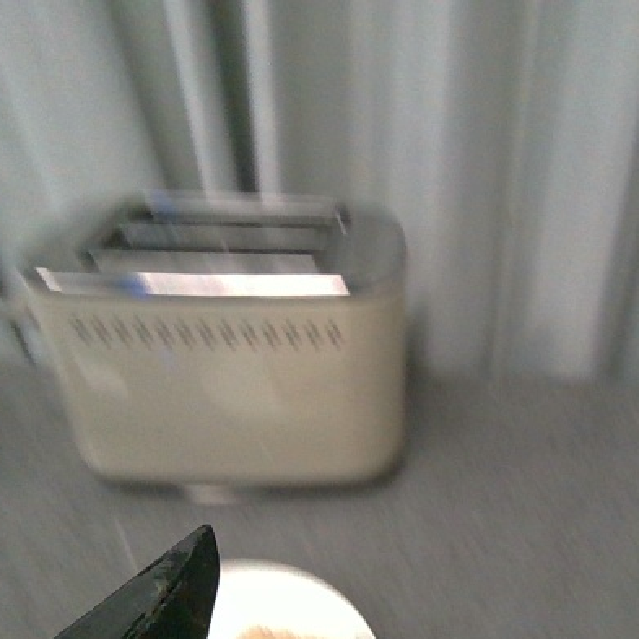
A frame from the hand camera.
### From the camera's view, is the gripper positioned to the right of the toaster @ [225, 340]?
yep

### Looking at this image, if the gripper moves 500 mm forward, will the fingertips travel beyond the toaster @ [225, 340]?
yep

